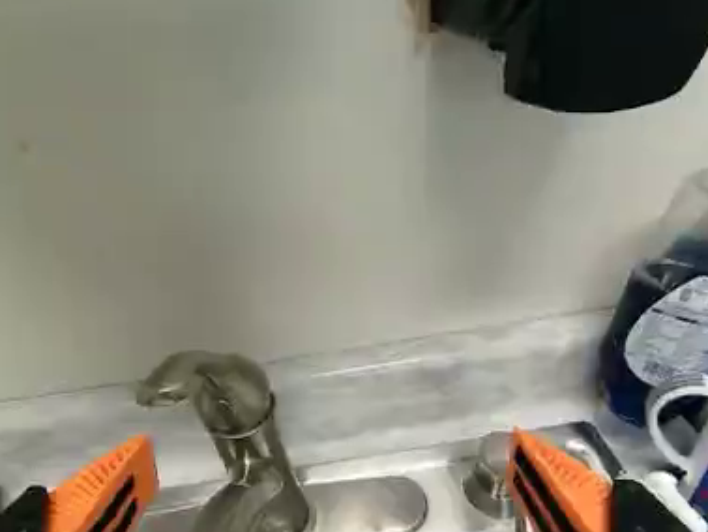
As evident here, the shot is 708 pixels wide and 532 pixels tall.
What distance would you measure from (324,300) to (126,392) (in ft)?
0.64

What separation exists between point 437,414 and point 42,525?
0.37m

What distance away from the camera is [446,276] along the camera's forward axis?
379 mm

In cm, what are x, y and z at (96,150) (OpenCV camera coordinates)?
(-15.8, -6.9, 27.9)

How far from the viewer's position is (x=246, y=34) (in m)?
0.27

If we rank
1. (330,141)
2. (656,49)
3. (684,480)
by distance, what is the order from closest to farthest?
(656,49) < (330,141) < (684,480)

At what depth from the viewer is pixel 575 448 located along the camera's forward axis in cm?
41.0

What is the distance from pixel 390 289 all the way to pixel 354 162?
0.369 feet

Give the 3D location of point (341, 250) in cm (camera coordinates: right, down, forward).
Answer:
(-0.9, -1.1, 34.8)

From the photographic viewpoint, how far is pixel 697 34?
0.683 ft

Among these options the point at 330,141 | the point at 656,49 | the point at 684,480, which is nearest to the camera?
the point at 656,49

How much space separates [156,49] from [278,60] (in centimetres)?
6.6

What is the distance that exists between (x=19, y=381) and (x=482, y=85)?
424mm

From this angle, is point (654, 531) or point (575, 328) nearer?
point (654, 531)

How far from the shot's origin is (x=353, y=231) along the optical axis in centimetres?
34.1

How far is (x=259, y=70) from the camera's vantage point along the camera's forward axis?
10.82 inches

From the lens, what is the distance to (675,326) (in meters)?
0.34

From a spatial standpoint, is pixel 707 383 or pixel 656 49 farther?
pixel 707 383

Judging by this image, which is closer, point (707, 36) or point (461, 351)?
point (707, 36)

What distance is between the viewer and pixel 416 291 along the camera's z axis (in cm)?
38.3

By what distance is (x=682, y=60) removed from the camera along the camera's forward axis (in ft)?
0.70

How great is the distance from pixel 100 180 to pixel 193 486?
0.919 feet

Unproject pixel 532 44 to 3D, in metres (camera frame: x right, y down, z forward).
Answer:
(0.074, -0.090, 0.206)
